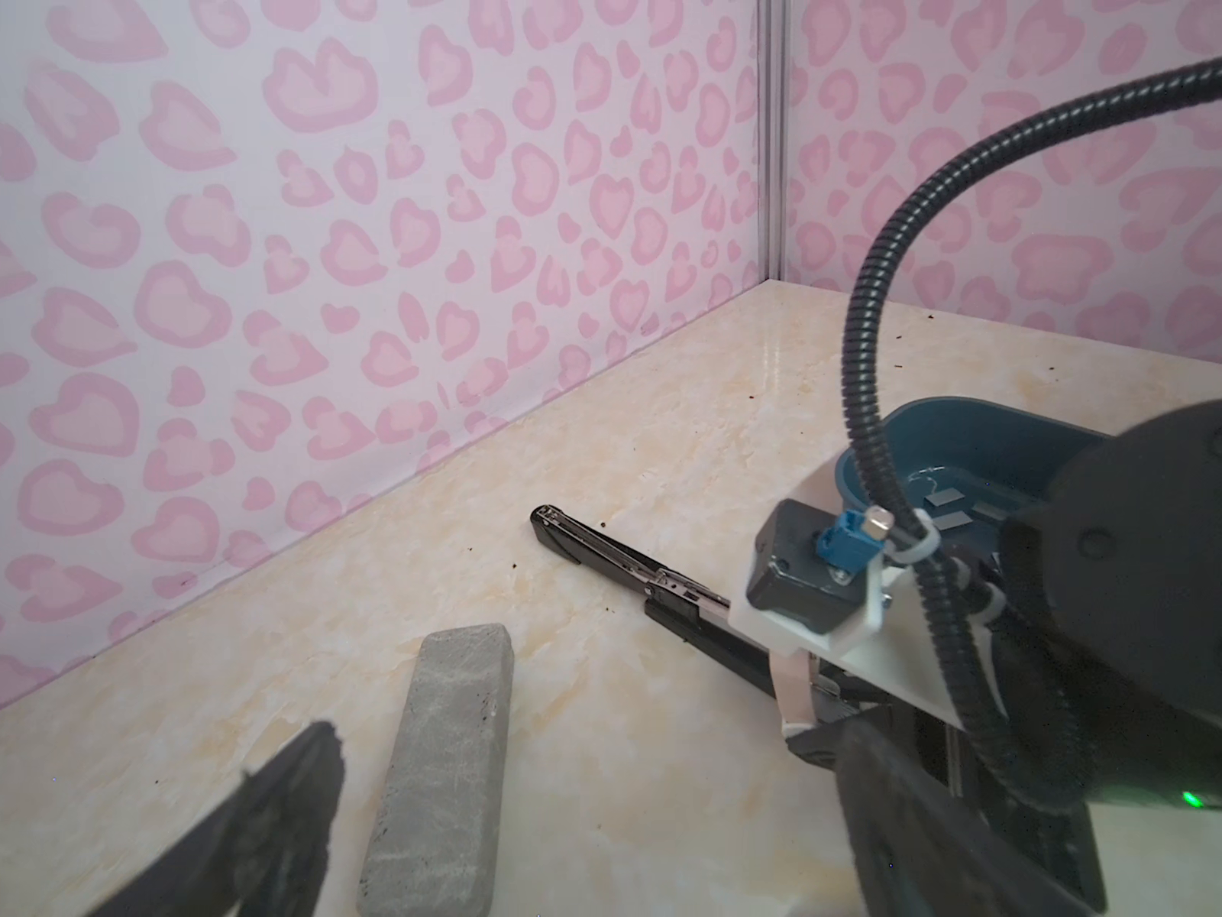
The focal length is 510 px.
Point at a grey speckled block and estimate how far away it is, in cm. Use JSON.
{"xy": [437, 826], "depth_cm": 28.3}
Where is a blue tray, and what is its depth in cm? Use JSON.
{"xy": [977, 447], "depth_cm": 42.3}
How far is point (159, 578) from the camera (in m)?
0.539
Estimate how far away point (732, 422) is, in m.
0.573
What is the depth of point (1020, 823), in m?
0.162
